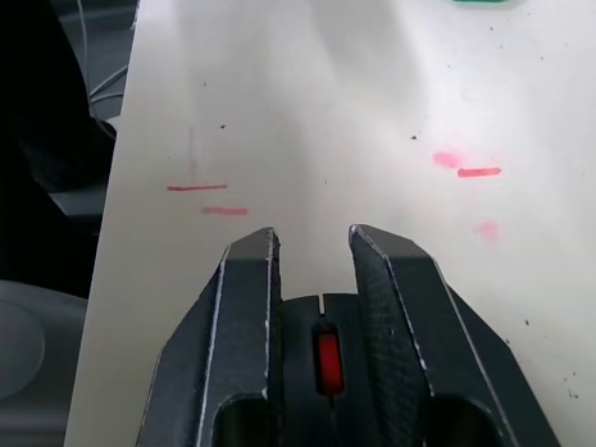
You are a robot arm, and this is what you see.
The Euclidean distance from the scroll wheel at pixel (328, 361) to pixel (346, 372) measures 0.4 cm.
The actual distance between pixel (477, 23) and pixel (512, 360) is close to 17.3 cm.
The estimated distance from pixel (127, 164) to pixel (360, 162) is 8.3 cm.
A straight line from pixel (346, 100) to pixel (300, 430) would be 12.9 cm long.
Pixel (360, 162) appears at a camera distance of 17.2 cm.
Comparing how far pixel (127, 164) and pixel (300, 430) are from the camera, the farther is pixel (127, 164).
